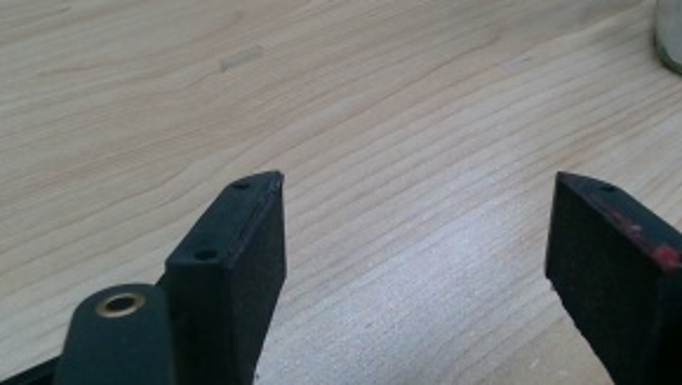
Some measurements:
distance from camera to point <1, 104>	21.8 cm.
far object point <610, 10> vs point <669, 109>	Point <610, 10>.
straight-line distance point <619, 360> to point <1, 104>	24.1 cm.
